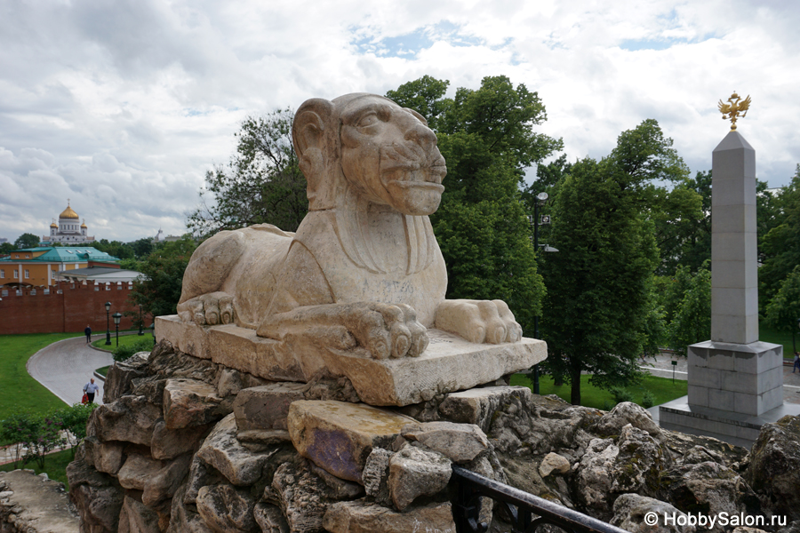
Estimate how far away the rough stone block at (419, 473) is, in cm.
210.9
